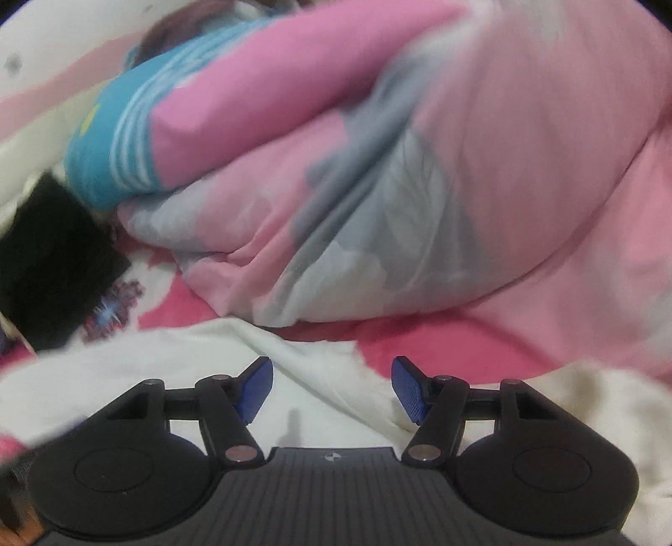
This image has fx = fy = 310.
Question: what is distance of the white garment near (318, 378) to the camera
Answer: 199 millimeters

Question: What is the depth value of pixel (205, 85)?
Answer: 236 millimeters

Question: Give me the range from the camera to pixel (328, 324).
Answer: 248 millimeters

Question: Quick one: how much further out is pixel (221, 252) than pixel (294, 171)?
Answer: 59 millimeters

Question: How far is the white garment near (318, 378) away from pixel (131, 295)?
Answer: 322 millimeters

